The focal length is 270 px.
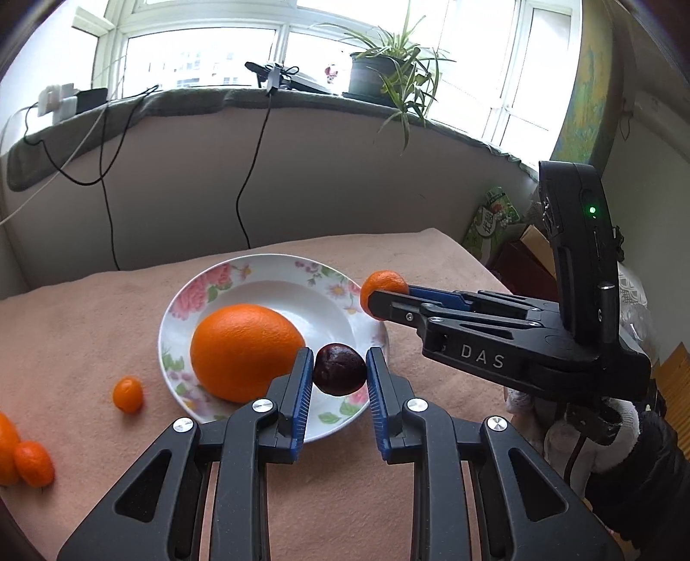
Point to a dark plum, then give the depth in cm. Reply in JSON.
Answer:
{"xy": [340, 369], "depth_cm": 11.0}

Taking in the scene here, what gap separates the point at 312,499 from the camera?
0.127 m

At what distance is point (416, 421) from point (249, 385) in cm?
10.4

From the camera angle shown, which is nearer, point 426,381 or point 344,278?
point 426,381

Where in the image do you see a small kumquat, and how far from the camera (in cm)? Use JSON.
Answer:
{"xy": [127, 394], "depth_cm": 13.4}

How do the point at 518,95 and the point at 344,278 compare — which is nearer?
the point at 344,278

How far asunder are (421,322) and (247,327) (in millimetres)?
100

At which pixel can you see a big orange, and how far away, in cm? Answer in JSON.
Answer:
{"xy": [246, 350], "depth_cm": 14.0}

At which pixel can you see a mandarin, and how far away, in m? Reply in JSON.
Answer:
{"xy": [382, 285], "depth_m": 0.190}

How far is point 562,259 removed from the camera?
0.281 feet

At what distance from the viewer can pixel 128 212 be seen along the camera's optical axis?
30.6cm

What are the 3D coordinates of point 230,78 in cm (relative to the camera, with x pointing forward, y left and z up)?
(80.0, 46.7, 89.1)

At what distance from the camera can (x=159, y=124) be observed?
10.13 inches

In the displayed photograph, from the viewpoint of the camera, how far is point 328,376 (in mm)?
109

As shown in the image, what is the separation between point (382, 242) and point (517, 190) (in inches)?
30.84

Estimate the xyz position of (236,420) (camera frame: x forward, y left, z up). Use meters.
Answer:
(0.070, 0.032, -0.041)

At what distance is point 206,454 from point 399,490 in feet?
0.465

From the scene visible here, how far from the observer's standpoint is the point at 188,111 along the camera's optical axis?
270 millimetres

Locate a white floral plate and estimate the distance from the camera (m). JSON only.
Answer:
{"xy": [276, 269], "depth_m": 0.255}

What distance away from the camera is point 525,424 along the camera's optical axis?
0.373 ft

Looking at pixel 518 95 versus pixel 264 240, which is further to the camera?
pixel 518 95

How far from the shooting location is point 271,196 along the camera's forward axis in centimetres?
42.6
